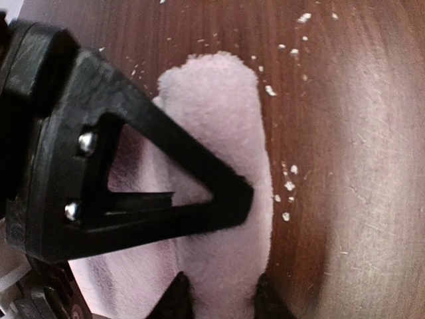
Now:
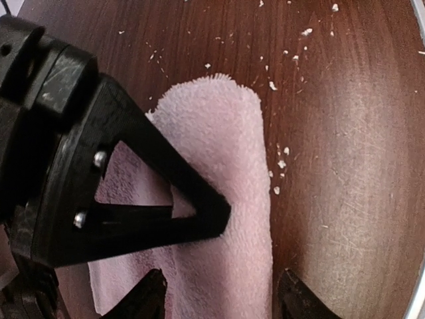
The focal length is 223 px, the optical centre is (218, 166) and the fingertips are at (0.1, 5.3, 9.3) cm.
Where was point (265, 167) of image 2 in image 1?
[271, 188]
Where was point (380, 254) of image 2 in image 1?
[408, 277]
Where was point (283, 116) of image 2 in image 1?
[286, 127]
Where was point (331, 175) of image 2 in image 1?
[349, 194]
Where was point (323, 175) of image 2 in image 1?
[339, 195]
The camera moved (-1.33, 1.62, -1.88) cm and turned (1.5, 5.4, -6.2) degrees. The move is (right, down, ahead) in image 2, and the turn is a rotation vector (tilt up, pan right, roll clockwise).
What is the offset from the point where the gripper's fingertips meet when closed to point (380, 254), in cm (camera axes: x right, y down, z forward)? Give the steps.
Match in image 1: (408, 277)
Lens distortion: too large to triangulate
Estimated depth ≈ 10.2 cm
Right of the camera ≈ 9.7 cm
Down from the camera ≈ 5.3 cm
From the fingertips = (right, down, depth) − fingertips = (9.7, 5.3, 10.2) − (0.1, 5.3, 9.3) = (9.6, 0.0, 0.9) cm
Would closing now pinch that exact spot? no
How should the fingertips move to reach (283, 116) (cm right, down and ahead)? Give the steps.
Match in image 1: (286, 127)
Lens distortion: small
With the camera's turn undone = (286, 127) rotated by (-1.5, -5.4, 6.2) degrees = (267, 140)
Disparity in y = 140 − 116 = 24 px
Pixels from centre = 140 − 166 = -26 px
Depth = (focal length × move down − pixels from centre × move ahead) / disparity = (223 × 1.62 − (-26) × (-1.88)) / 24 = (361.26 − 48.88) / 24 = 312.38 / 24 = 13.0 cm
Right of the camera ≈ 4.0 cm
Down from the camera ≈ -3.0 cm
From the fingertips = (right, down, depth) − fingertips = (4.0, -3.0, 13.0) − (0.1, 5.3, 9.3) = (3.9, -8.3, 3.7) cm
Would closing now pinch that exact spot? no
